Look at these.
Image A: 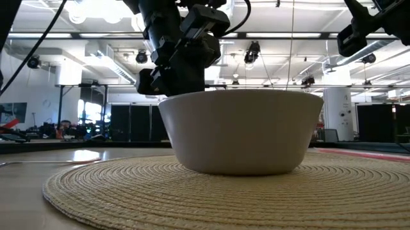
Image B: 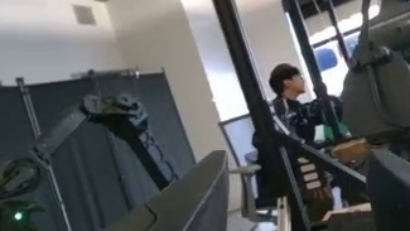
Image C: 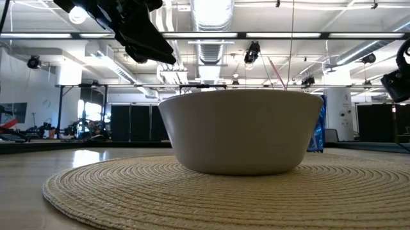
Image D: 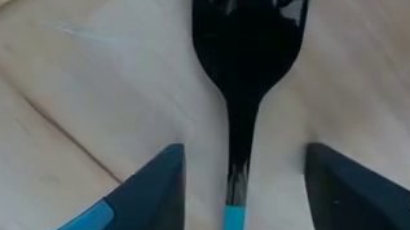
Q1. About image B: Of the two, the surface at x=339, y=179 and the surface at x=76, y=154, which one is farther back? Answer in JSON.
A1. {"value": "surface at x=76, y=154"}

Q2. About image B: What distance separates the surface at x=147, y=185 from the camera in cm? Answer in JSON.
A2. {"value_cm": 350.2}

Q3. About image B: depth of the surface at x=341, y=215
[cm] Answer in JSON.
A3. {"value_cm": 81.5}

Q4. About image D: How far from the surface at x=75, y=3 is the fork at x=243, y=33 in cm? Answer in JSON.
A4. {"value_cm": 4.0}

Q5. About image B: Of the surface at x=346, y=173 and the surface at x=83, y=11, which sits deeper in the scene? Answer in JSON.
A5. {"value": "surface at x=83, y=11"}

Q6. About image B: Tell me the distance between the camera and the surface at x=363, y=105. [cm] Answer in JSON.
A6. {"value_cm": 30.7}

